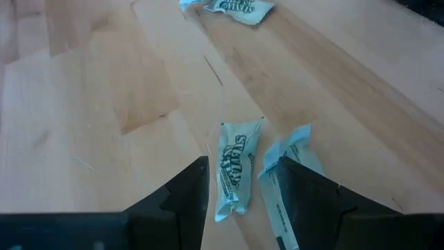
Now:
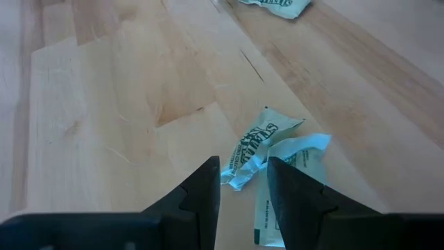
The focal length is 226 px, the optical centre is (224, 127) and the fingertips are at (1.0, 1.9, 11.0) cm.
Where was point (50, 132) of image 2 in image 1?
[19, 143]
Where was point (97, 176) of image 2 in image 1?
[63, 185]
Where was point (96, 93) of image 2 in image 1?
[65, 103]
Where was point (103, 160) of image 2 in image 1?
[69, 169]
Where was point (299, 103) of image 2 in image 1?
[255, 106]
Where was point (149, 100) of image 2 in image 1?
[115, 109]
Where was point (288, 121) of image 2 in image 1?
[248, 126]
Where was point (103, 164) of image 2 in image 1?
[69, 173]
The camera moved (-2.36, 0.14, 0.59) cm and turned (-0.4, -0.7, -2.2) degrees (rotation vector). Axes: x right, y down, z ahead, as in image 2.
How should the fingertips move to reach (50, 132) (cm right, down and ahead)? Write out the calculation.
In image 1: (19, 143)
Lens distortion: small
Corrected for the turn = (19, 143) rotated by (0.4, 0.7, 2.2) degrees = (24, 134)
Disparity in x = 24 - 50 = -26 px
Pixels from centre = 24 - 224 = -200 px
Depth = (focal length * move right - pixels from centre * move ahead) / disparity = (226 * (-2.36) - (-200) * 0.59) / (-26) = (-533.36 - (-118)) / (-26) = -415.36 / (-26) = 16.0 cm
Right of the camera ≈ -12.5 cm
Down from the camera ≈ 0.4 cm
Offset = (right, down, depth) - fingertips = (-12.5, 0.4, 16.0) - (1.0, 1.9, 11.0) = (-13.5, -1.5, 5.0) cm
Between the fingers? no
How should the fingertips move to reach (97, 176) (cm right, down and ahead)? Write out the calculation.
In image 1: (63, 185)
Lens distortion: small
Corrected for the turn = (63, 185) rotated by (0.4, 0.7, 2.2) degrees = (65, 177)
Disparity in x = 65 - 97 = -32 px
Pixels from centre = 65 - 224 = -159 px
Depth = (focal length * move right - pixels from centre * move ahead) / disparity = (226 * (-2.36) - (-159) * 0.59) / (-32) = (-533.36 - (-93.81)) / (-32) = -439.55 / (-32) = 13.7 cm
Right of the camera = (x - centre x) * depth / focal length = (97 - 224) * 13.7 / 226 = -7.7 cm
Down from the camera = (y - centre y) * depth / focal length = (176 - 127) * 13.7 / 226 = 3.0 cm
Offset = (right, down, depth) - fingertips = (-7.7, 3.0, 13.7) - (1.0, 1.9, 11.0) = (-8.7, 1.1, 2.7) cm
Between the fingers? no
